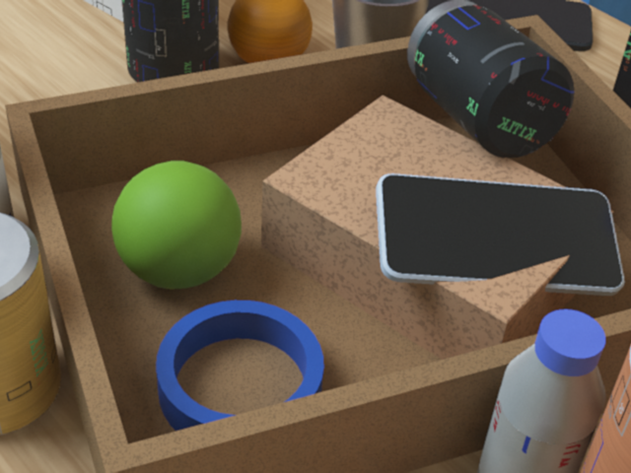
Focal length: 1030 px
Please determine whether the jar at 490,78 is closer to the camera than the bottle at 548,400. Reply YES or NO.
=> NO
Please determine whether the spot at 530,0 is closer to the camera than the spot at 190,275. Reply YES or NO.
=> NO
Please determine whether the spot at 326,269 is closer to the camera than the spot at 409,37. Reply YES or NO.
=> YES
